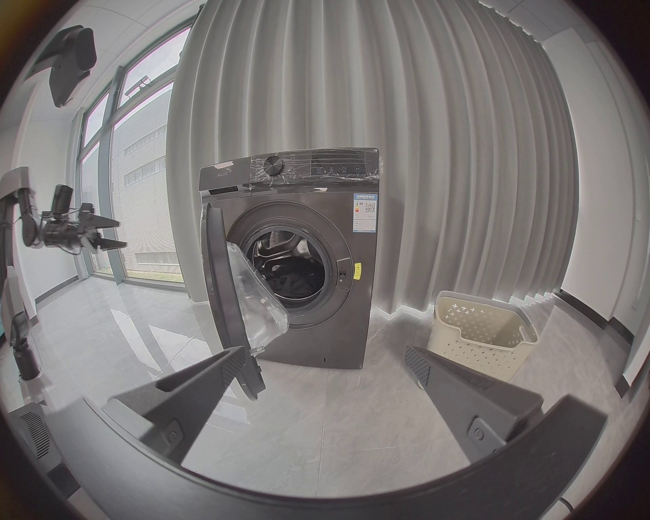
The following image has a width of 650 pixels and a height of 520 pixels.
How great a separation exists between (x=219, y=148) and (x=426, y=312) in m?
1.622

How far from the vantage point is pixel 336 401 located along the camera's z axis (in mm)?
553

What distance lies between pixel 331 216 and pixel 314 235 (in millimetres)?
78

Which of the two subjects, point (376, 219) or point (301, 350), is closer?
point (376, 219)

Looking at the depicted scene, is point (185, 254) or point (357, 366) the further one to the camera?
point (185, 254)

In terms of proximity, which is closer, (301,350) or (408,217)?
(301,350)

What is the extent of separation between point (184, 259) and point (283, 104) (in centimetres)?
117.2

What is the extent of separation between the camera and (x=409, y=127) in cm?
70.0

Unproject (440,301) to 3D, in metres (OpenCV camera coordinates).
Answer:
(0.471, 0.170, 0.629)

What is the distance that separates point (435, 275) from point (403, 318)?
0.335 m

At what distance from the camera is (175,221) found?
948 mm

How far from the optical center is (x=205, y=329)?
918 millimetres

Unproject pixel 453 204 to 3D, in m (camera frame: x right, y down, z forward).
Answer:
(0.726, -0.315, 0.840)

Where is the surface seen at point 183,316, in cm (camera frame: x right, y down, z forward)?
(-101.7, 40.2, 101.6)

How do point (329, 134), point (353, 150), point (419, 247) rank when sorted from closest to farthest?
point (353, 150) < point (329, 134) < point (419, 247)

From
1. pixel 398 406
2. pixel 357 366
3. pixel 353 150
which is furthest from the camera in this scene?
pixel 357 366

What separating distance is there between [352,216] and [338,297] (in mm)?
268

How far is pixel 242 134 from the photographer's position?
77.8 cm

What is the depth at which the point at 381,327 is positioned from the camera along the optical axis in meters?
0.963

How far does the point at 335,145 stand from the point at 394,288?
864 mm

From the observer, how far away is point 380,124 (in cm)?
73.9

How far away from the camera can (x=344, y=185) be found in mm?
457

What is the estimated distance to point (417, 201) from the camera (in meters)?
0.887
